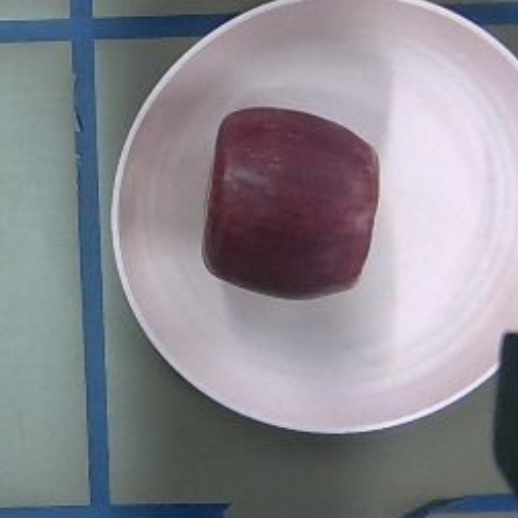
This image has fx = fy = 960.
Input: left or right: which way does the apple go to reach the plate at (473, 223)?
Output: Right.
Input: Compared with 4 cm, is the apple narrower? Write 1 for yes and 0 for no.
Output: 0
